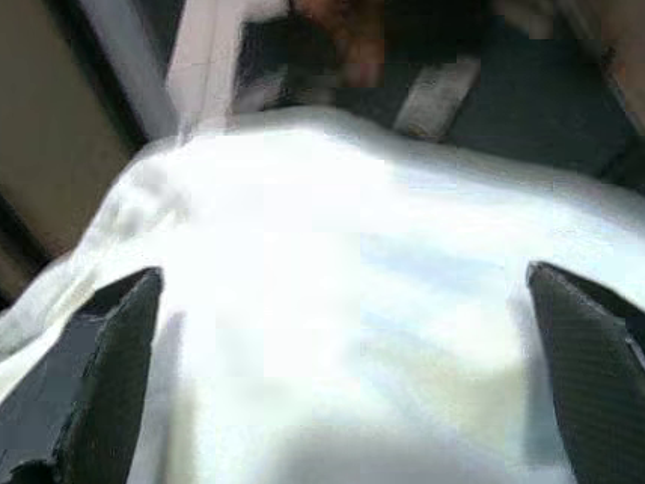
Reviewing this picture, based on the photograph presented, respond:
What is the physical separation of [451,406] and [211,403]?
43mm

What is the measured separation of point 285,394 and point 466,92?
3.950 feet

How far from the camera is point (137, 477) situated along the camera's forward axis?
0.357ft

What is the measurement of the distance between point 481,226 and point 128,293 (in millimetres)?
74

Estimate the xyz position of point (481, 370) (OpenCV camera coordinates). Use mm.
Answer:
(28, 23, 114)

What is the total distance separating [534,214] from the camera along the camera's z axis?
0.132m

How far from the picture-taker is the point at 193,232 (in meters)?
0.157

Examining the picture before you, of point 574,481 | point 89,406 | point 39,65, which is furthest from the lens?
point 39,65

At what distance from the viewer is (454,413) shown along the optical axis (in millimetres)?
109

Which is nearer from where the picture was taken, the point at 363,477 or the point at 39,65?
the point at 363,477

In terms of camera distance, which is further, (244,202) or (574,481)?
(244,202)

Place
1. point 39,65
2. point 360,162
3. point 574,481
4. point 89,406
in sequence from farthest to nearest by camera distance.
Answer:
point 39,65 > point 360,162 > point 574,481 > point 89,406

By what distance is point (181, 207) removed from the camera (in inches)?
6.58

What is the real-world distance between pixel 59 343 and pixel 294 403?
4.4 cm

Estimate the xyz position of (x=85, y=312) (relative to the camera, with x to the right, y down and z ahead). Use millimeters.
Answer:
(-36, 11, 91)

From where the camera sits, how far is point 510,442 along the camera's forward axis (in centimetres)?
10.5

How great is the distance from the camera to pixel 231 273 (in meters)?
0.138

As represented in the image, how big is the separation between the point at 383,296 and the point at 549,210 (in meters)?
0.039

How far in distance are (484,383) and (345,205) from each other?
5.1cm

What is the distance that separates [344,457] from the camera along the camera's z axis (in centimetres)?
10.3

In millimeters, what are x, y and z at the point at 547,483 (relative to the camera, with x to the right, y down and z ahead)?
(34, 37, 100)

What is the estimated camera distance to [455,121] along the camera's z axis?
3.910 ft

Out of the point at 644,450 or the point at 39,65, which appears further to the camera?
the point at 39,65
